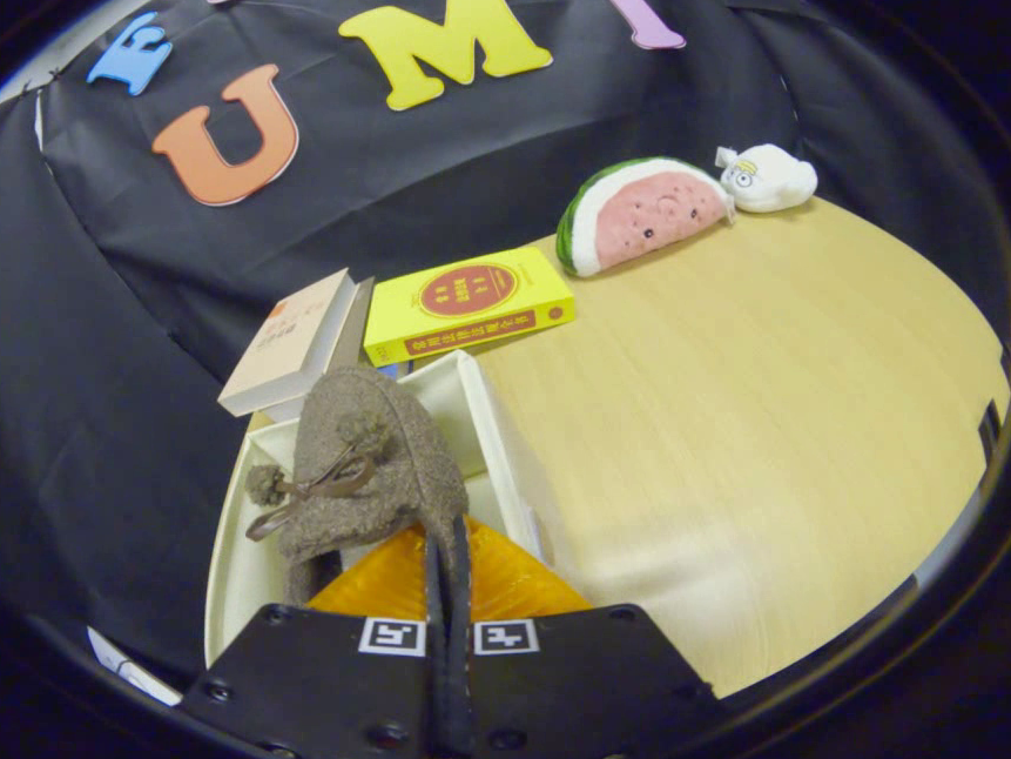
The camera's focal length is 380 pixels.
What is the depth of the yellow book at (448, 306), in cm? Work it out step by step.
Physical size ≈ 27.1 cm
Edges: (366, 326), (564, 280)
Size in the image = sqrt((564 - 366)^2 + (326 - 280)^2) = 203 px
Depth = focal length * physical size / size in the image = 380 * 27.1 / 203 = 50.7 cm
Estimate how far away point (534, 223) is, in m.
0.763
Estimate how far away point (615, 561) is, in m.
0.215
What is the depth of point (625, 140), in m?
0.651
